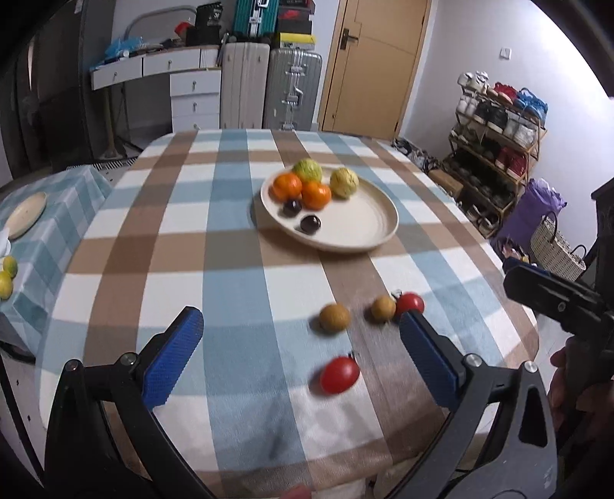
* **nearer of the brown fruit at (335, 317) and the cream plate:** brown fruit
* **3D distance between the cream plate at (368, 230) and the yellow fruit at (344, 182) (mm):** 97
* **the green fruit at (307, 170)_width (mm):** 54
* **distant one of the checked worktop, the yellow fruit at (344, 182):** yellow fruit
